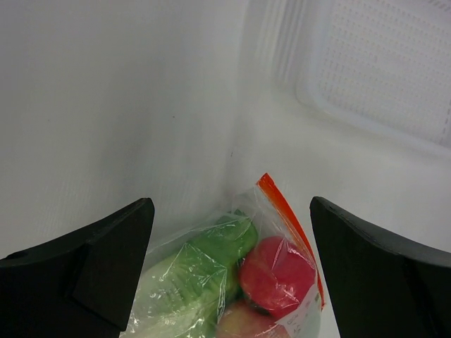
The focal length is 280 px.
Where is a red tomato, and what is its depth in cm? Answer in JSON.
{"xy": [276, 274], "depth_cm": 25.7}
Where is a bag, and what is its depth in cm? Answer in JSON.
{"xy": [237, 276], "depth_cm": 27.8}
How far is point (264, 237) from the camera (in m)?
0.28
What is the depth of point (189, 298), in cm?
26.0
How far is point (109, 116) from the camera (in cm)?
31.6
